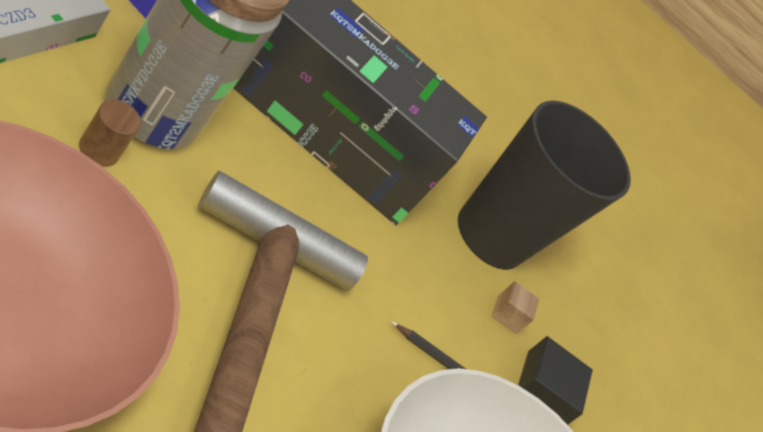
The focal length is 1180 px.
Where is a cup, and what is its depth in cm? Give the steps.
Location: (539, 190)
Endpoints: (459, 231), (608, 132)
Size in the image = √((608 - 459)² + (231 - 132)²) = 179 px
Real size ≈ 12.8 cm
Depth = focal length · real size / size in the image = 1180 · 12.8 / 179 = 84.4 cm
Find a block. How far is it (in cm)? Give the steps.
Location: (515, 308)
Endpoints: (498, 295), (532, 319)
Size in the image = √((532 - 498)² + (319 - 295)²) = 42 px
Real size ≈ 3.1 cm
Depth = focal length · real size / size in the image = 1180 · 3.1 / 42 = 87.1 cm
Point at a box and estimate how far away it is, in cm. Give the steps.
Location: (360, 103)
Endpoints: (312, 154), (403, 45)
Size in the image = √((403 - 312)² + (154 - 45)²) = 142 px
Real size ≈ 9.9 cm
Depth = focal length · real size / size in the image = 1180 · 9.9 / 142 = 82.3 cm
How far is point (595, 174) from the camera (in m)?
0.856
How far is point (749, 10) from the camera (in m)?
1.237
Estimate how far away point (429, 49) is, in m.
0.991
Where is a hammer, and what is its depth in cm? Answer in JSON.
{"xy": [264, 290], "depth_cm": 69.3}
